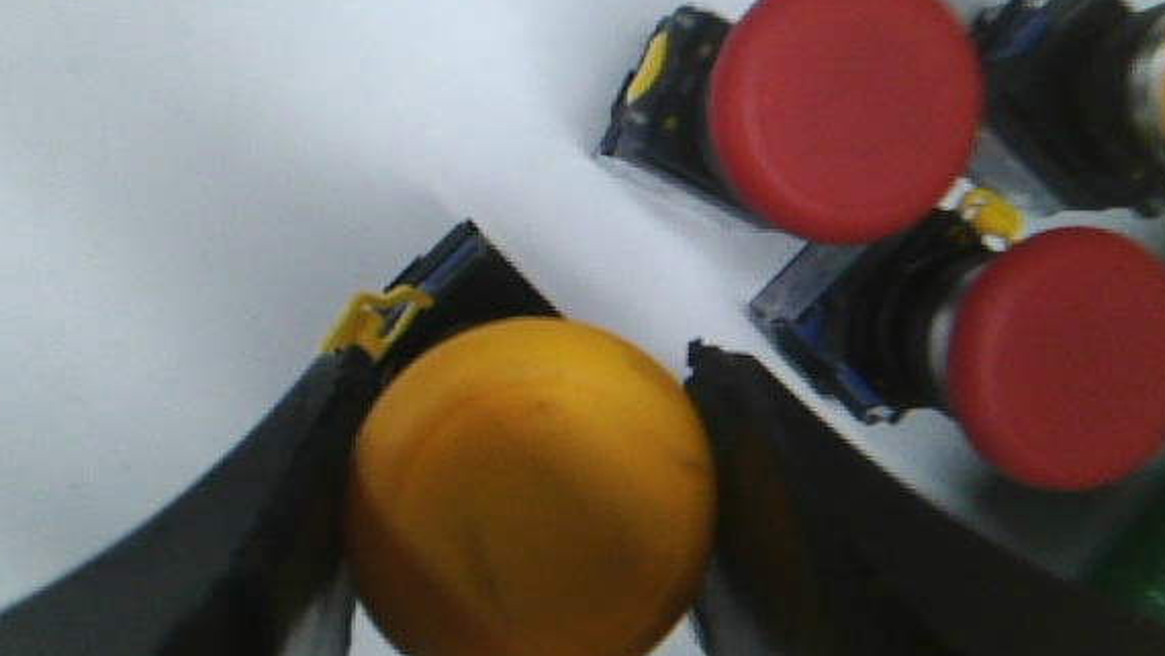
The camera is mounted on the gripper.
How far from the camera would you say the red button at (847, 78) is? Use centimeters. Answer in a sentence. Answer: The depth is 13.9 cm.
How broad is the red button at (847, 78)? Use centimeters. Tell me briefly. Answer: 3.9 cm, roughly.
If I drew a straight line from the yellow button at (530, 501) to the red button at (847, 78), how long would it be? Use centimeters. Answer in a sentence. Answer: It comes to 7.5 cm.
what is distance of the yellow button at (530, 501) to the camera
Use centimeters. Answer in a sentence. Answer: That's 10.0 cm.
